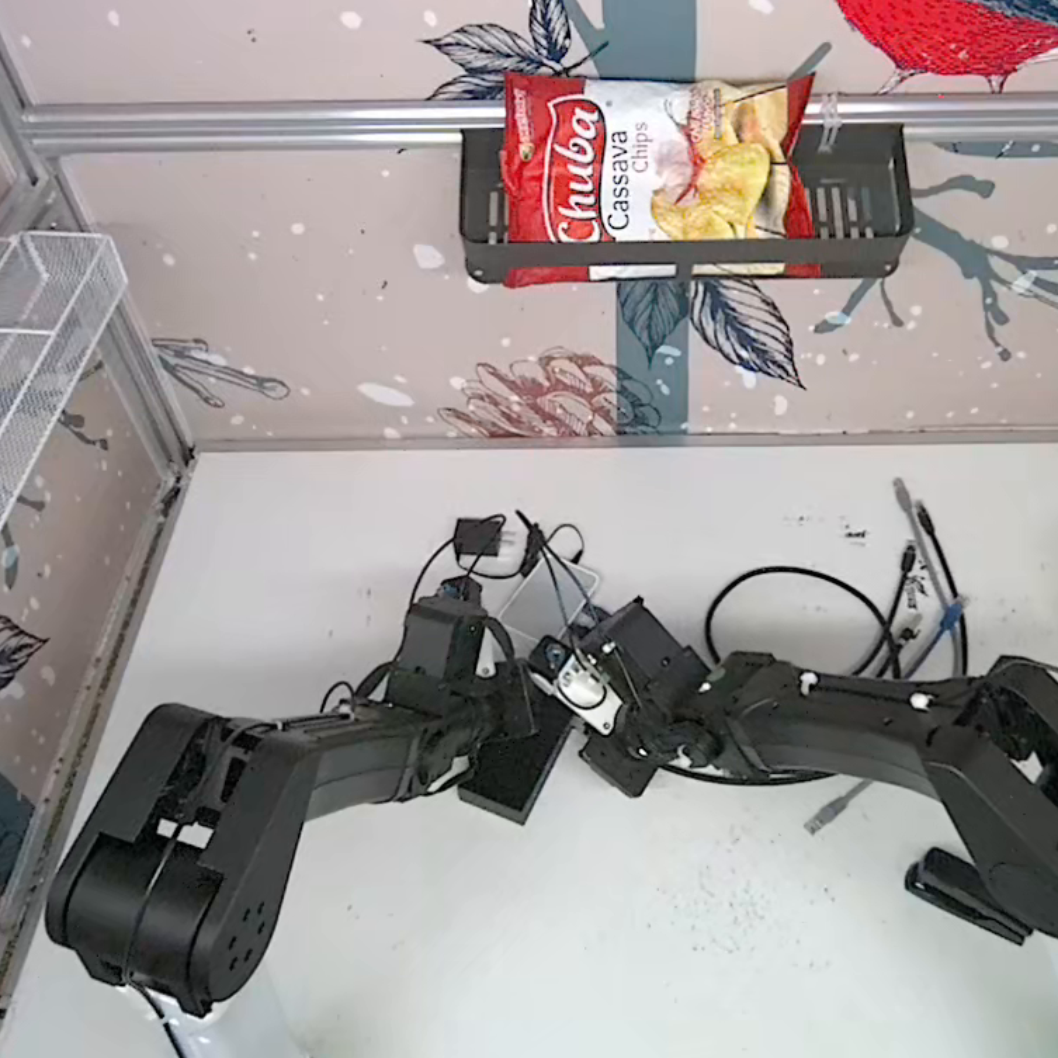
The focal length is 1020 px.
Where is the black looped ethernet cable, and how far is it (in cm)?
(793, 571), 111.8 cm
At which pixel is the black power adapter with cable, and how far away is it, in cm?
(471, 536), 113.2 cm
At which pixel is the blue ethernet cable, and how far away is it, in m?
(953, 614), 1.067 m
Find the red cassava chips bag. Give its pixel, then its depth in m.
(607, 180), 0.913 m
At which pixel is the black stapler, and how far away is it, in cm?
(956, 885), 85.6 cm
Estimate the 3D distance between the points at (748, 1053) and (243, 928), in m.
0.480
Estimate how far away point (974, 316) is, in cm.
118.1
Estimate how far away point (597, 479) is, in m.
1.272
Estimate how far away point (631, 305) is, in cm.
116.6
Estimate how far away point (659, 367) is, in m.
1.229
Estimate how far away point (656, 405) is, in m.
1.263
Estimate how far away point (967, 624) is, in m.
1.069
